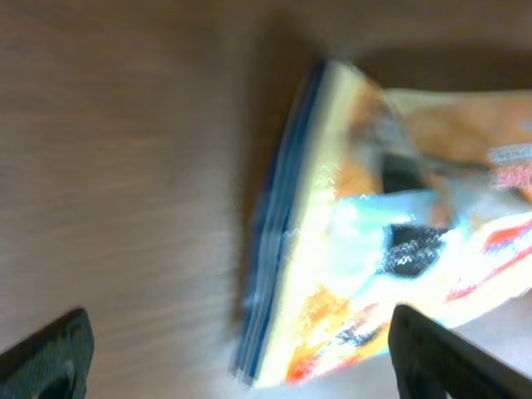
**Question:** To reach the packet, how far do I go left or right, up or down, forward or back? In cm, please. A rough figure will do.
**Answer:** 6 cm to the right, 2 cm up and 3 cm forward from the fingertips.

